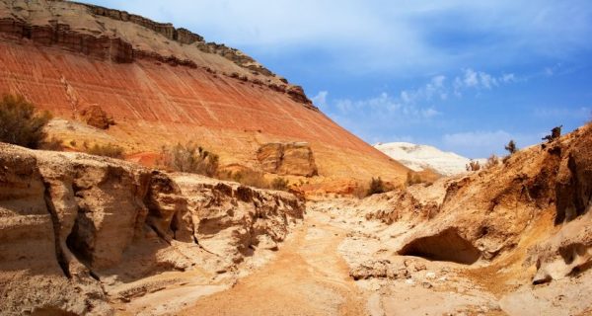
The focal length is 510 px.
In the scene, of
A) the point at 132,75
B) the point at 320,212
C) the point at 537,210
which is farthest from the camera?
the point at 132,75

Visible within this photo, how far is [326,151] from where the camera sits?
58.3 m

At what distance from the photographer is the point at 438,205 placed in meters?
13.3

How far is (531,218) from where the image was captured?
29.5 feet

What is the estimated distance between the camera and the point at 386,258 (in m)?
11.0

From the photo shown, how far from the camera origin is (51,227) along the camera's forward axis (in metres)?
6.39

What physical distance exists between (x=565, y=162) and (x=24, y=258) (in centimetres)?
782

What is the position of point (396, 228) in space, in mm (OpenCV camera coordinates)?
(2986, 2104, 15156)

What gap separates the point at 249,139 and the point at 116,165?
4649 cm

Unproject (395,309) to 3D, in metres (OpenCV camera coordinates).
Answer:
(1.44, 2.20, 7.38)

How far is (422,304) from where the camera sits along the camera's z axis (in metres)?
7.42

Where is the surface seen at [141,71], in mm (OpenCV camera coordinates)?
(-18152, -10149, 59750)

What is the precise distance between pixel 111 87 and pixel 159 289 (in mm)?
49191

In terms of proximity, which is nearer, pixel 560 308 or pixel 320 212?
pixel 560 308

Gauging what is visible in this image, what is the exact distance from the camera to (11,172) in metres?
6.11

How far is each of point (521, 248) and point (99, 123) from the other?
39264mm

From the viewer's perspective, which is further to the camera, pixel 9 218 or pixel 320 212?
pixel 320 212

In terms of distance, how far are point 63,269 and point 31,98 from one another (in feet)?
142

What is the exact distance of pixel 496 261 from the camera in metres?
8.81

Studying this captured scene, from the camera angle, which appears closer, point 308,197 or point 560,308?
point 560,308

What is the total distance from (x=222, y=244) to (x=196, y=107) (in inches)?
1944

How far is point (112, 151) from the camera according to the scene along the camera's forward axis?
1964 cm

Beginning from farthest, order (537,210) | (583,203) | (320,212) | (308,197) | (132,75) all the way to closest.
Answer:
(132,75) > (308,197) > (320,212) > (537,210) > (583,203)
